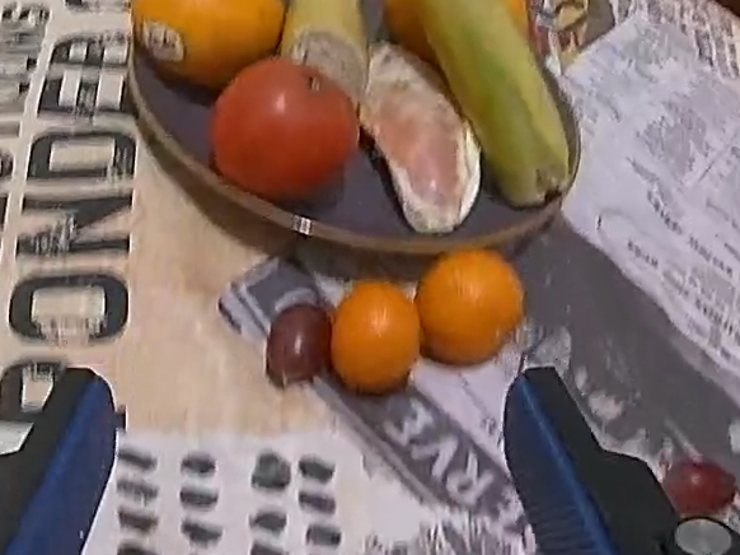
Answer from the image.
Query: Which side of the pale sweet potato located at (420, 158), right or left as the camera sees it, would you poke so that it slides closer to the dark red jujube located at (299, 343)?
Result: right
Query: A graduated filter darkens the photo progressively toward its top edge. Which of the dark red jujube located at (299, 343) or the pale sweet potato located at (420, 158) gets darkened more?
Result: the pale sweet potato
Query: If this photo were flipped top-to-bottom, would the red tomato located at (285, 126) be to the left or right of the pale sweet potato located at (420, 158)?
Result: left
